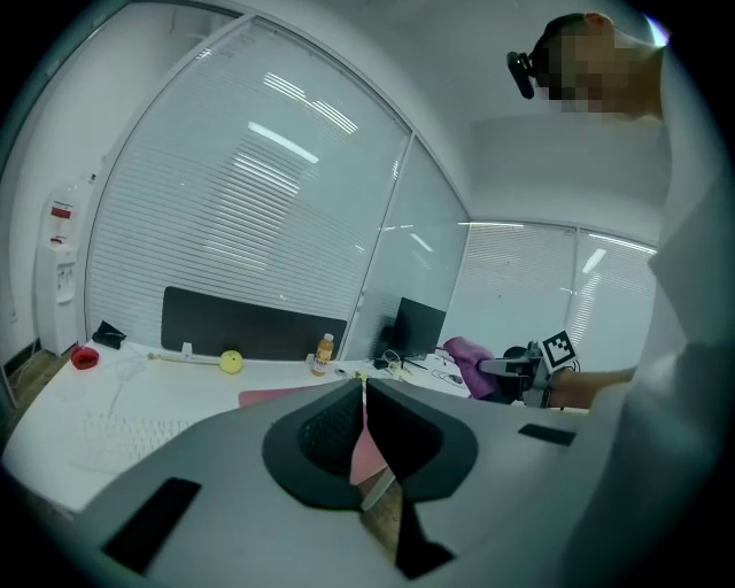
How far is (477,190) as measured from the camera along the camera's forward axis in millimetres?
1667

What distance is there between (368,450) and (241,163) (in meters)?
1.034

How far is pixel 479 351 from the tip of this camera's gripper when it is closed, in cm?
32.4

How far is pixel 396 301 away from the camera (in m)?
1.178

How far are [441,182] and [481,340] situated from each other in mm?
1539

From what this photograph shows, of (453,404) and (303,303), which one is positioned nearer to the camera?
(453,404)

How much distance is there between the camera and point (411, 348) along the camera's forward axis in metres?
1.117

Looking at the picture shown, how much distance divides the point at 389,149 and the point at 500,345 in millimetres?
1858

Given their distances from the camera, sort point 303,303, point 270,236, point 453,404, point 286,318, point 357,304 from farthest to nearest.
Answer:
1. point 357,304
2. point 303,303
3. point 286,318
4. point 270,236
5. point 453,404

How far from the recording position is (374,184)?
86.3 cm

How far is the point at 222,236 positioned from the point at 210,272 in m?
0.136

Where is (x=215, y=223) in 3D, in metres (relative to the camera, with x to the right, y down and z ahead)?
(-0.519, -0.250, 0.466)

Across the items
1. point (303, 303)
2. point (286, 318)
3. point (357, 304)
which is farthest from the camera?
point (357, 304)

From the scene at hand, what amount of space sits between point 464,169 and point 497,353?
6.251 feet

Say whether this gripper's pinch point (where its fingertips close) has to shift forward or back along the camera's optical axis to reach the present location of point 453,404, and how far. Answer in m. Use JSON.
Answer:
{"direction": "back", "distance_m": 0.042}

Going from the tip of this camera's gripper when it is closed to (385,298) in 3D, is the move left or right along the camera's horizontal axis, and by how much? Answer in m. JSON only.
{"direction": "right", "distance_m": 0.122}

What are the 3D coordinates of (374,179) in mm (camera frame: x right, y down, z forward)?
(56, -641, 856)

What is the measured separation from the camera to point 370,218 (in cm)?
89.2

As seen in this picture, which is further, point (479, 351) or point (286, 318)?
point (286, 318)

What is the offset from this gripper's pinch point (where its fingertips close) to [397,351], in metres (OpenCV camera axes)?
(0.196, 0.300, 0.924)

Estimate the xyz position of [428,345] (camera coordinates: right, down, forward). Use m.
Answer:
(0.488, 0.382, 1.250)

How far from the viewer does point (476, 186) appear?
5.506 feet

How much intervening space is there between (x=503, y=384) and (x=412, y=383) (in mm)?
741

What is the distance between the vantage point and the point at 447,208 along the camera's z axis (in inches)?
55.28

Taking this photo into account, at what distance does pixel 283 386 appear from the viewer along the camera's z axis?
0.556 metres

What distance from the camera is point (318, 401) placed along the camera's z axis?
0.247 ft

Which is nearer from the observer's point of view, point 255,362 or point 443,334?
point 255,362
